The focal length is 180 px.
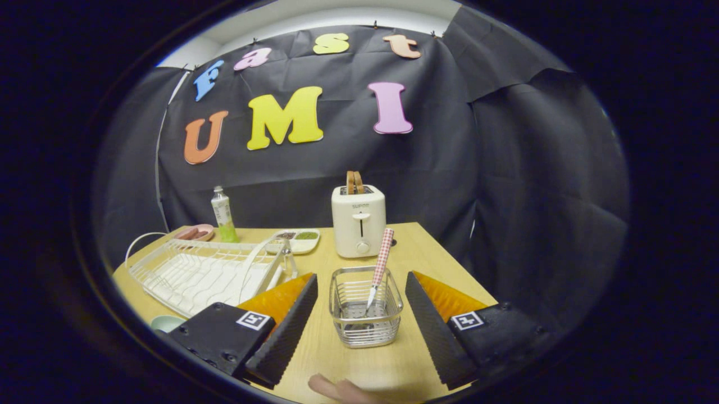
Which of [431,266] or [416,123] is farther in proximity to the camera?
[416,123]

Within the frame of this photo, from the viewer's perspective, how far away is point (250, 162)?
0.64 metres

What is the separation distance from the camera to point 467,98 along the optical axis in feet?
2.07

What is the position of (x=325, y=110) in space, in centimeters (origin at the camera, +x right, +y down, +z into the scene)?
(-16.0, -44.8, 62.8)

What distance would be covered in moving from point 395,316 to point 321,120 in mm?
743

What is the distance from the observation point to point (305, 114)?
2.036 feet

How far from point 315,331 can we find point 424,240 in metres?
0.41

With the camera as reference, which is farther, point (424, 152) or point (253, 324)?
point (424, 152)

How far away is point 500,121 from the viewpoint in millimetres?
485

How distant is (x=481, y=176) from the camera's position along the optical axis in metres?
0.70

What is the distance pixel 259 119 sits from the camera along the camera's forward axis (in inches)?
23.53

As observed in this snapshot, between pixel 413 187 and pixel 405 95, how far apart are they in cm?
47.5

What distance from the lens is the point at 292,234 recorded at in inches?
22.53

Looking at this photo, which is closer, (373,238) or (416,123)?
(373,238)

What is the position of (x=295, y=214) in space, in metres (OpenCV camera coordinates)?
(-0.285, 0.036, 0.706)

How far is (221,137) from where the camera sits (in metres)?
0.58

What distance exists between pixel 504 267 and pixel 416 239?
1.478 feet

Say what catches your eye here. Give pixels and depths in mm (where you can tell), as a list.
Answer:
- spoon (381,258)
- pink dish (195,232)
- white wire dish rack (196,272)
- white toaster (358,221): 382 mm
- green bottle (223,216): 437 mm
- wire basket (365,331)
